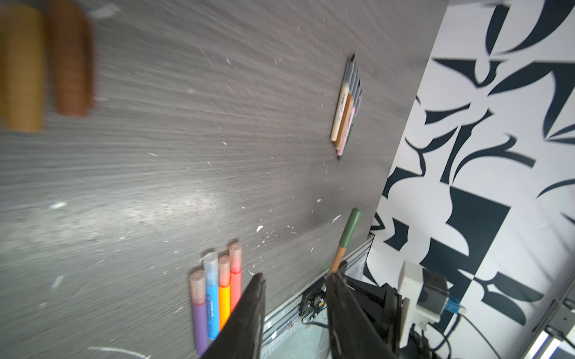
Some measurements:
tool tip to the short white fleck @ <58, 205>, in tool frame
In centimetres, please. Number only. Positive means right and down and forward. [-15.5, -1.0, 4.7]
